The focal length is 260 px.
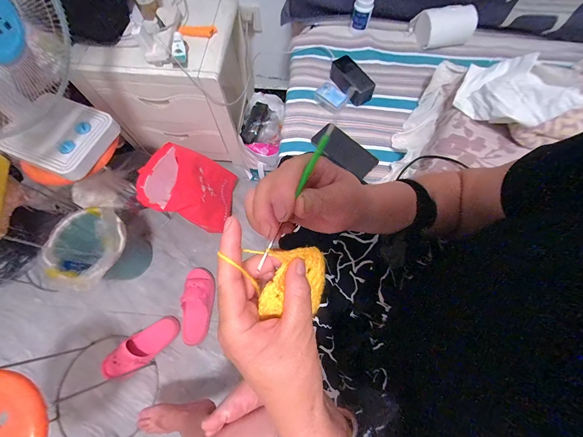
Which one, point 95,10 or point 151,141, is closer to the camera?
point 95,10

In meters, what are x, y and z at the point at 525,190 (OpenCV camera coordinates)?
(0.274, -0.032, 0.302)

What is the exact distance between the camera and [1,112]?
70.3 cm

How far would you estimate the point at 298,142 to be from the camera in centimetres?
66.2

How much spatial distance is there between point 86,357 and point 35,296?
14.87 inches

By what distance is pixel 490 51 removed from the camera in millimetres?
811

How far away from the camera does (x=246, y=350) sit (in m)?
0.170

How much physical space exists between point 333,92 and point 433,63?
0.350 m

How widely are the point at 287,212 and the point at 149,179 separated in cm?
96.0

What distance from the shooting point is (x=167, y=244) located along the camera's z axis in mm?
1098

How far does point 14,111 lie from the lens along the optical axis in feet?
2.356

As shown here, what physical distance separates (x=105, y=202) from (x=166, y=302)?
475 millimetres

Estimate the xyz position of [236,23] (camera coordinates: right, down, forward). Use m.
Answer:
(-0.228, -0.810, 1.070)

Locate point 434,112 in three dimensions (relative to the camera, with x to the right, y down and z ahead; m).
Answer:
(0.363, -0.270, 0.653)

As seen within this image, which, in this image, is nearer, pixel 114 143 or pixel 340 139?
pixel 340 139

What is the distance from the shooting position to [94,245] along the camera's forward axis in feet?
3.144

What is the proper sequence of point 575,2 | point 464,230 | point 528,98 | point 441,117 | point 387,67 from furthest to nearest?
point 575,2, point 387,67, point 441,117, point 528,98, point 464,230

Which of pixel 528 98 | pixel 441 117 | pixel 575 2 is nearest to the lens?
pixel 528 98

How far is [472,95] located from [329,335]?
591 millimetres

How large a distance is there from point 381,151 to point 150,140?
0.965 meters

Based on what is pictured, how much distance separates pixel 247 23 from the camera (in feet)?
3.544

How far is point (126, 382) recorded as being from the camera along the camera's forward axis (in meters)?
0.922

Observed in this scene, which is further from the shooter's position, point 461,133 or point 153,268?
point 153,268
